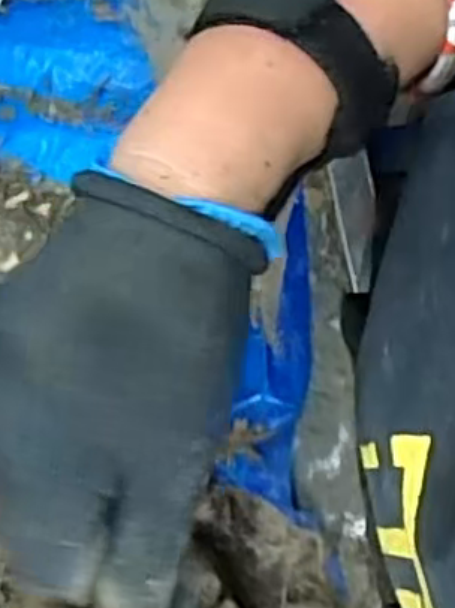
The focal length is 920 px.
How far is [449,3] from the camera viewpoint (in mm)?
280

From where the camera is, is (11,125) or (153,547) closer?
(153,547)

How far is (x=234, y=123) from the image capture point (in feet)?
0.830

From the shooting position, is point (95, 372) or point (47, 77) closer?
point (95, 372)

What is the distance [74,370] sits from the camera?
0.751 ft

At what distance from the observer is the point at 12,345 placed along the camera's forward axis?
0.779 feet

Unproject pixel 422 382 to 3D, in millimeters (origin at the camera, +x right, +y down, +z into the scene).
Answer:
(49, 19, 237)

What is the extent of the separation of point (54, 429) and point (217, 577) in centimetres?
19.6

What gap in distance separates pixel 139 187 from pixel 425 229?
76mm

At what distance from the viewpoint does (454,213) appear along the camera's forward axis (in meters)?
0.231

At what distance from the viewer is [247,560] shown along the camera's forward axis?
1.404 feet

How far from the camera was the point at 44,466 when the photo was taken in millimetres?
228

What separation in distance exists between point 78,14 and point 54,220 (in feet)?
0.379

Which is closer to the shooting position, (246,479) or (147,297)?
(147,297)

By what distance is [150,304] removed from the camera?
0.774 ft

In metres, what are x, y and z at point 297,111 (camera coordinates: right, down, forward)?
(0.020, -0.056, 0.261)

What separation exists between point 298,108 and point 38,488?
125mm

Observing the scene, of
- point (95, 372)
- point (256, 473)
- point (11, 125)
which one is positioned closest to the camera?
point (95, 372)

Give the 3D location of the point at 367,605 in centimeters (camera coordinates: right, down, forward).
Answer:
(6.3, 13.4, 43.6)

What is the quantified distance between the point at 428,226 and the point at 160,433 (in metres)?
0.087

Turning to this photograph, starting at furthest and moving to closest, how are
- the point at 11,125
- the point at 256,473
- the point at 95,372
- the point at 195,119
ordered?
the point at 11,125 > the point at 256,473 > the point at 195,119 > the point at 95,372

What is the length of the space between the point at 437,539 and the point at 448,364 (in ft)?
0.132

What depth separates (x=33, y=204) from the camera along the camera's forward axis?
46.2 cm
